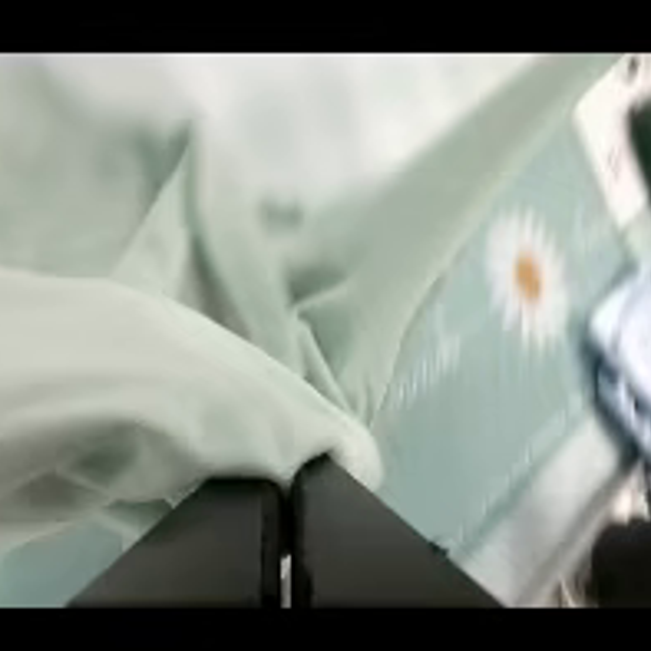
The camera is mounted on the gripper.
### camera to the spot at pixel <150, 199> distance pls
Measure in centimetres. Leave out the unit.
49.2

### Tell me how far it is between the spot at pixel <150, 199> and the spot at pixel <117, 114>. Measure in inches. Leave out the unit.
2.2

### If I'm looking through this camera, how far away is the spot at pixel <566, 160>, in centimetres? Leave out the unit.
83.0

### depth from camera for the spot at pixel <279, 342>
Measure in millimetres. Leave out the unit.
523

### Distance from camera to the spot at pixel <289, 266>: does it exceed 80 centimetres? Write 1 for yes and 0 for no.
0

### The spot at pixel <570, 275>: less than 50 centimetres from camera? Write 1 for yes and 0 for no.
0

